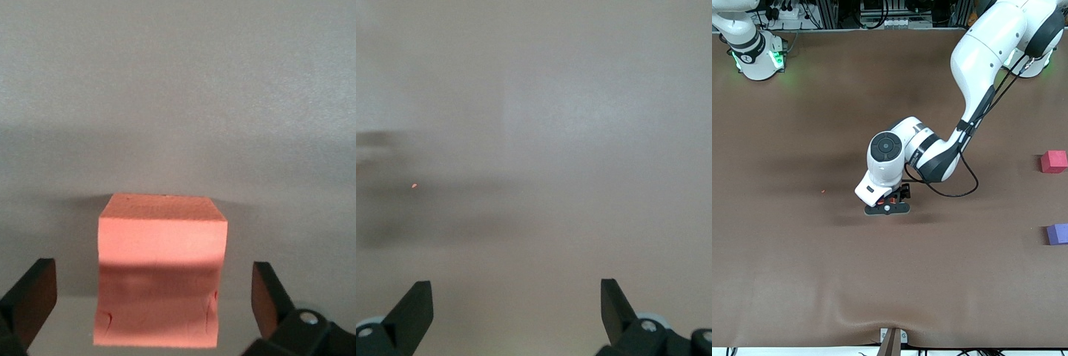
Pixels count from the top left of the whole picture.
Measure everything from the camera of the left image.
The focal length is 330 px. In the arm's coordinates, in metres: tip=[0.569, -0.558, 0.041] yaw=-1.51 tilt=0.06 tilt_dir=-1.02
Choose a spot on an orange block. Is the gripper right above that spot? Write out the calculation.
Orange block: pixel (160, 271)
Where the gripper would land: (154, 280)
Offset right in the image ~ 0.004 m
Offset up in the image ~ 0.010 m
Image right, in the arm's axes = (cos(yaw), sin(yaw)) = (cos(-1.51), sin(-1.51)) = (0.061, -0.998)
Image up, in the arm's axes = (-sin(yaw), cos(yaw)) = (0.998, 0.061)
Move = offset right * image right + offset up * image up = 0.004 * (0.061, -0.998) + 0.010 * (0.998, 0.061) = (0.010, -0.003) m
New position = tip + move = (0.569, -0.558) + (0.010, -0.003) = (0.579, -0.561) m
Distance to move = sqrt(0.010**2 + (-0.003)**2) = 0.010 m
Lined up (within 0.02 m)? 0.010 < 0.02, so yes
